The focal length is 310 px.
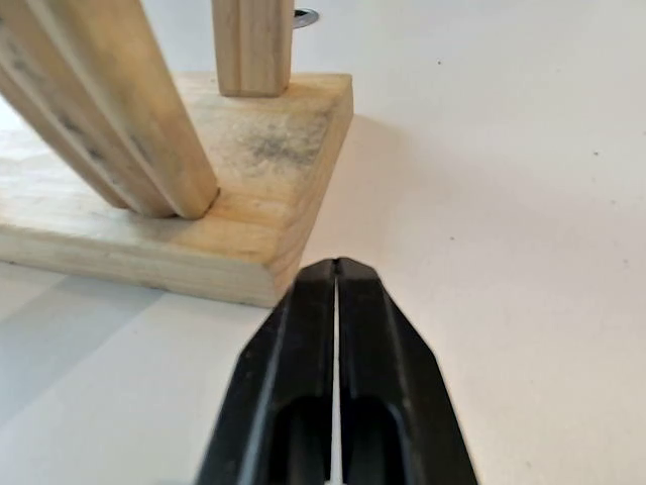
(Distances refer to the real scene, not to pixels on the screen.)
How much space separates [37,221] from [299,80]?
0.148 meters

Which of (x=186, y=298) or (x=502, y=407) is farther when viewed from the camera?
(x=186, y=298)

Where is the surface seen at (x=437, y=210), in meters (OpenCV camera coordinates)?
(0.050, -0.021, 0.140)

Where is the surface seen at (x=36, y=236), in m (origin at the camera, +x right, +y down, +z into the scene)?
(-0.117, -0.008, 0.122)

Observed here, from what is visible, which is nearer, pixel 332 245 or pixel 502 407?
pixel 502 407

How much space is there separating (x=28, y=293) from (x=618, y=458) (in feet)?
0.713

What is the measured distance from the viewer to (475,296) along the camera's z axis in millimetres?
113

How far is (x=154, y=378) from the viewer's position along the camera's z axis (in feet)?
0.343

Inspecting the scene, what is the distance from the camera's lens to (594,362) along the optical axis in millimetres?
97

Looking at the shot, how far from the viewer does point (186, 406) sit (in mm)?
99

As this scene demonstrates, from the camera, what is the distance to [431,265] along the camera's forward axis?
0.123 m

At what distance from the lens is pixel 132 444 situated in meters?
0.094

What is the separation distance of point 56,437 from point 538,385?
15.2 centimetres

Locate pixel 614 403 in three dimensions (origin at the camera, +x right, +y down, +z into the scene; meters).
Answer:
(0.085, 0.044, 0.090)

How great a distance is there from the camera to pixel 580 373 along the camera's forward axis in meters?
0.095

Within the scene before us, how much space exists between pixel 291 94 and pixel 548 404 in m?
0.181

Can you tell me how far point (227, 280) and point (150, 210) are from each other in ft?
0.128

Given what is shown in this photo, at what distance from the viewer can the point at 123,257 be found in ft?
0.387

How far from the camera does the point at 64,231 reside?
118 millimetres

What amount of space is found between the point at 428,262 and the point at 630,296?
71 millimetres

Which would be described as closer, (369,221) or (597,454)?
(597,454)
